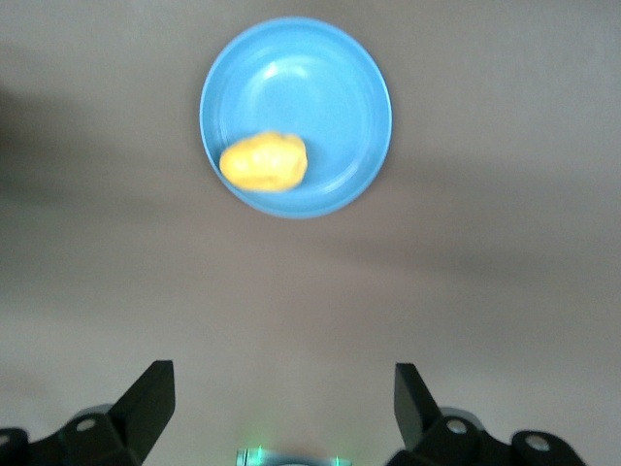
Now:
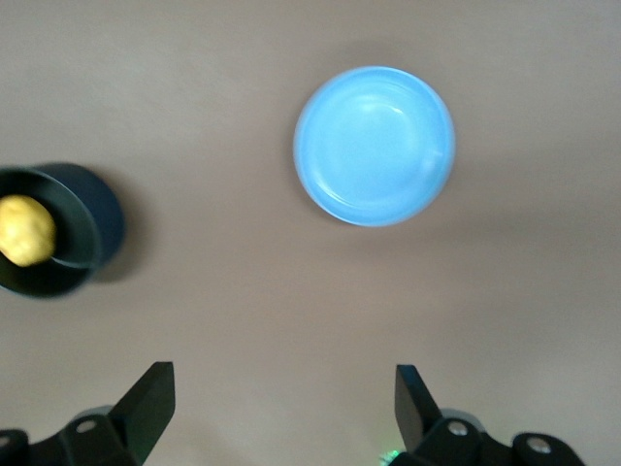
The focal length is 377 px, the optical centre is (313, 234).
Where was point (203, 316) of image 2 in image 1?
[66, 264]
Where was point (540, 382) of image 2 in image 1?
hidden
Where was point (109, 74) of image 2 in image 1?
out of view
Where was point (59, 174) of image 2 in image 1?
out of view
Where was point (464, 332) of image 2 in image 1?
[356, 350]
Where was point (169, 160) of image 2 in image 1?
[43, 67]
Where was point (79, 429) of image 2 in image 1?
on the gripper
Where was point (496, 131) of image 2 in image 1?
[445, 142]
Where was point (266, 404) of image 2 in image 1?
[127, 374]
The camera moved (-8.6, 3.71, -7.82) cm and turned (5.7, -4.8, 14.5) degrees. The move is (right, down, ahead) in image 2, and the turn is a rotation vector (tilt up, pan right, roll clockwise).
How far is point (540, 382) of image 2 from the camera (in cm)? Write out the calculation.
Match in image 1: hidden, so can't triangulate
Depth by eye: about 61.6 cm
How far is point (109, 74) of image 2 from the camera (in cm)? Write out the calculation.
Match in image 1: out of view, so can't triangulate
Depth by eye: about 47.4 cm
